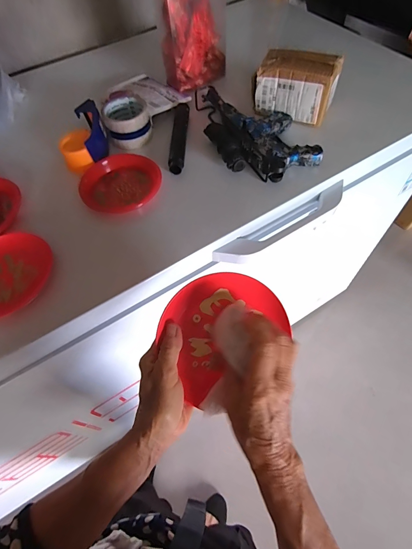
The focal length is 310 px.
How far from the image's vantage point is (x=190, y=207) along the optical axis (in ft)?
1.906

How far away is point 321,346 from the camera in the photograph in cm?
144.8

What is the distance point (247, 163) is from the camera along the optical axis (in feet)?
1.840

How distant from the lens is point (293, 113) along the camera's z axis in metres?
0.622

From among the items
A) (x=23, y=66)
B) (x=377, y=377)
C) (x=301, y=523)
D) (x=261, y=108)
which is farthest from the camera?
(x=377, y=377)

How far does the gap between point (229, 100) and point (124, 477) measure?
131.4cm

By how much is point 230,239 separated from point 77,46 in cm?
80.9

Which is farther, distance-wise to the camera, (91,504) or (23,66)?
(23,66)

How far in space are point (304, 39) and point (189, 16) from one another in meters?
0.627

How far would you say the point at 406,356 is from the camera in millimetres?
1211

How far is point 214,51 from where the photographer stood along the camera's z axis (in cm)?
68.8

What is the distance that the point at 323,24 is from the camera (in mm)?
1011

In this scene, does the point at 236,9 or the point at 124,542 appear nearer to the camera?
the point at 124,542

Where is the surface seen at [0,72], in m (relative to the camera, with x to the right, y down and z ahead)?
(-0.463, -0.455, 0.698)

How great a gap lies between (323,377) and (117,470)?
1.293 m

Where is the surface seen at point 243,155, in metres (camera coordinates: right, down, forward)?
(0.069, -0.217, 0.565)

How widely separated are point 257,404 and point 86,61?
0.935 metres

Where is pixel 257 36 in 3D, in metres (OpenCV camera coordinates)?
(0.182, -0.847, 1.103)

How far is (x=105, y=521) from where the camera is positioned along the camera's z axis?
11.42 inches

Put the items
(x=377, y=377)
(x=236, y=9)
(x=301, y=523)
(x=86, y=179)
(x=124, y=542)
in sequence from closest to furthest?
(x=301, y=523), (x=124, y=542), (x=86, y=179), (x=236, y=9), (x=377, y=377)

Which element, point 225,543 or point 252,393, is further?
point 225,543

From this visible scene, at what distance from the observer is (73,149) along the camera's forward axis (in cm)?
58.9

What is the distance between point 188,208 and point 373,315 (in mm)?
1085
